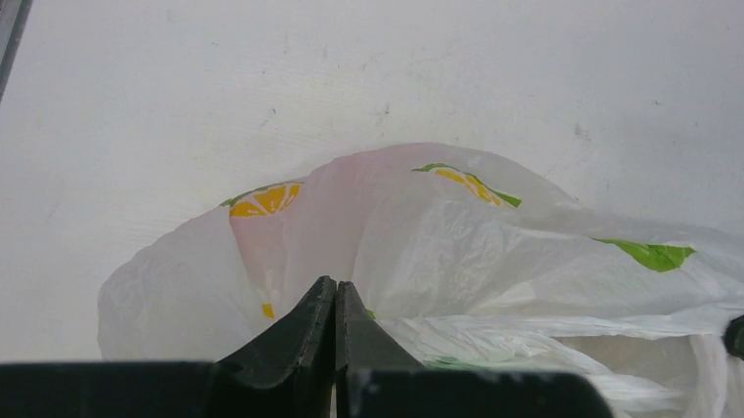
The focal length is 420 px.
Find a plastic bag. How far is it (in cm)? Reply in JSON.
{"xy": [509, 278], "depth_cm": 18.6}
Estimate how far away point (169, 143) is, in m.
0.33
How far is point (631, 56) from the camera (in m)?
0.43
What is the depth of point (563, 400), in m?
0.03
